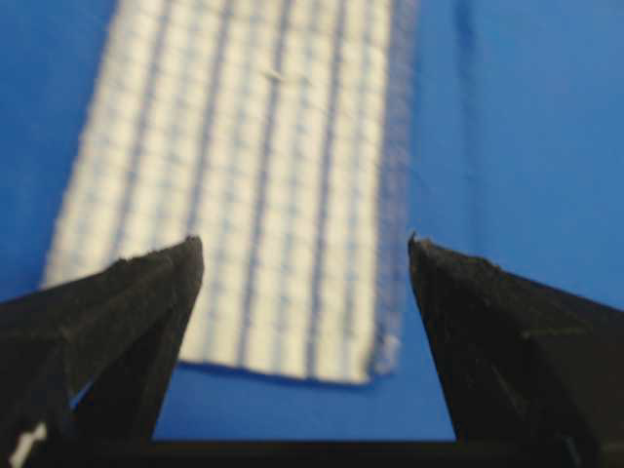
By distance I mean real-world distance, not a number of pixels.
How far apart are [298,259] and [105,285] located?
148mm

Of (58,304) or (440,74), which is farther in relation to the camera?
(440,74)

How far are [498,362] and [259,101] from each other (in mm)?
200

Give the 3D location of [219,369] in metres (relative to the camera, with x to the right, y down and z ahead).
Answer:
(-0.030, 0.052, 0.230)

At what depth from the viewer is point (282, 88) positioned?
0.28 m

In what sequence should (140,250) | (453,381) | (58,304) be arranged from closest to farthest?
(58,304)
(453,381)
(140,250)

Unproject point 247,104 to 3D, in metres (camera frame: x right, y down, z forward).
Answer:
(-0.024, -0.055, 0.274)

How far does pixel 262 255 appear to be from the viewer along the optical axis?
0.816 ft

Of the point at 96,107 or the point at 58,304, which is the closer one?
the point at 58,304

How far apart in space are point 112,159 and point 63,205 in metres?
0.03

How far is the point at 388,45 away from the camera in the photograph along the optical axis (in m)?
0.30

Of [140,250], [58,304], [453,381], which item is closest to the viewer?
[58,304]

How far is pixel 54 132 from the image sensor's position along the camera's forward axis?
254mm

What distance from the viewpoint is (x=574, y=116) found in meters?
0.31

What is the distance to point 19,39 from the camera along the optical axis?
267 millimetres

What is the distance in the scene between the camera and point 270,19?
0.966 feet

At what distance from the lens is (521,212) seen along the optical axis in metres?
0.28

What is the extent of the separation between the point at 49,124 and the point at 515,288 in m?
0.21

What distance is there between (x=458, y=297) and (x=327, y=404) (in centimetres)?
12.6

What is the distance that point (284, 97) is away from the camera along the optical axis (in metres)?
0.28

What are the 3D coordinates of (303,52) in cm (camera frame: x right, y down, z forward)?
(0.1, -8.3, 29.1)
